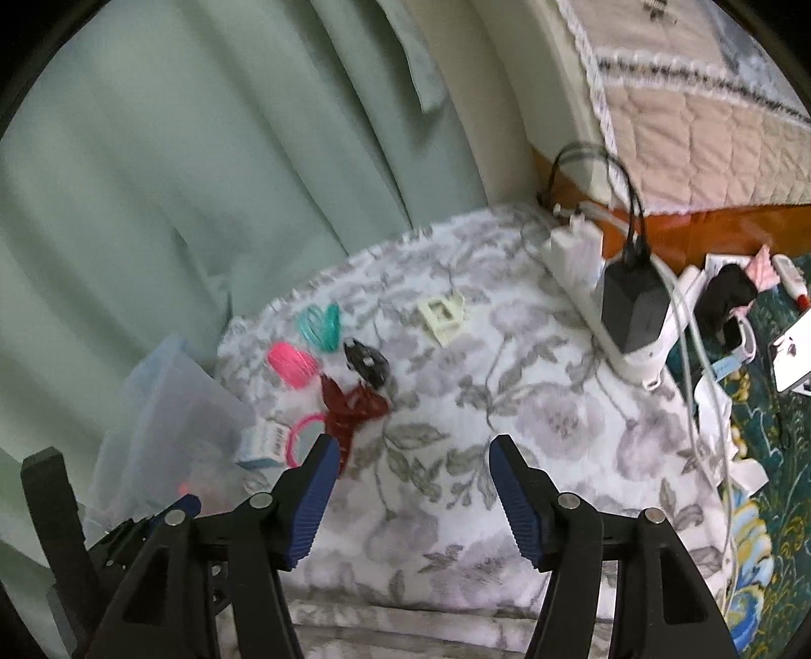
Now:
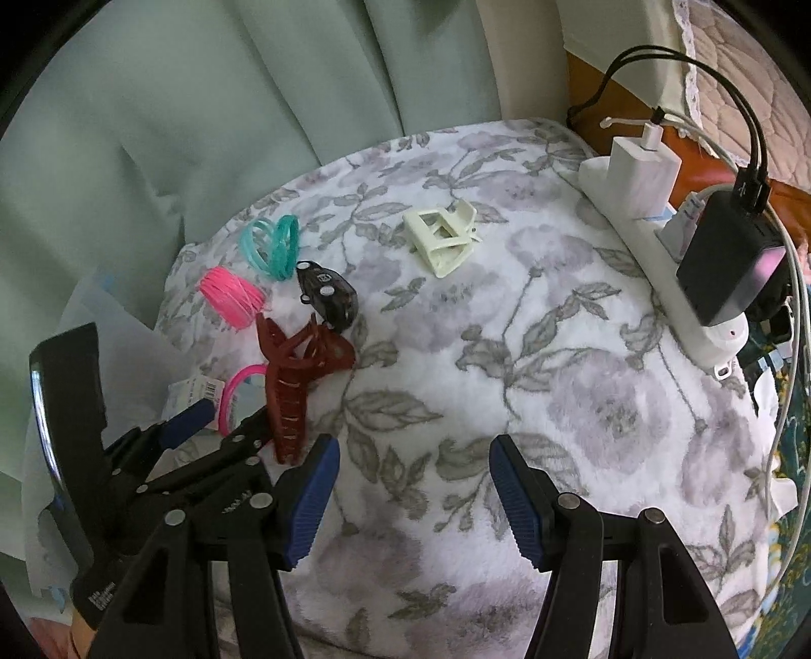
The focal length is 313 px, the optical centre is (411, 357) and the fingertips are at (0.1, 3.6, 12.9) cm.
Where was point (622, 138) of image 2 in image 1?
[557, 228]
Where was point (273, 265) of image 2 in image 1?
[325, 342]
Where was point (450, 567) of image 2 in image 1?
[458, 532]
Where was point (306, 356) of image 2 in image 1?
[355, 407]
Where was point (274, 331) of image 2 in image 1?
[335, 388]
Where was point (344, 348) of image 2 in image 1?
[379, 402]
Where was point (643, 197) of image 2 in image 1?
[577, 270]
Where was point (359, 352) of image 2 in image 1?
[392, 401]
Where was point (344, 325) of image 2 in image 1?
[381, 385]
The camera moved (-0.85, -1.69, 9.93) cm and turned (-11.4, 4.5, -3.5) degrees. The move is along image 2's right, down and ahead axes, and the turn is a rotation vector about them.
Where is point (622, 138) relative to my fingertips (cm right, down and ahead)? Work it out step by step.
Same point in image 1: (557, 228)
Lens distortion: too large to triangulate
Depth ~ 11.8 cm
Right of the camera ~ 12.6 cm
Down from the camera ~ -13.1 cm
Offset = (right, down, depth) - fingertips = (12.6, -13.1, 11.8) - (0.1, 3.6, 12.9) = (12.5, -16.7, -1.1) cm
Would closing now pinch that exact spot? no
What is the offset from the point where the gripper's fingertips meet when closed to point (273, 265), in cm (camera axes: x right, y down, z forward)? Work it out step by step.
Same point in image 1: (325, 342)
Lens distortion: too large to triangulate
Depth ~ 24.3 cm
Right of the camera ~ -11.9 cm
Down from the camera ~ -7.9 cm
Offset = (right, down, depth) - fingertips = (-11.9, -7.9, 24.3) - (0.1, 3.6, 12.9) = (-12.0, -11.5, 11.4) cm
Would closing now pinch that exact spot? no
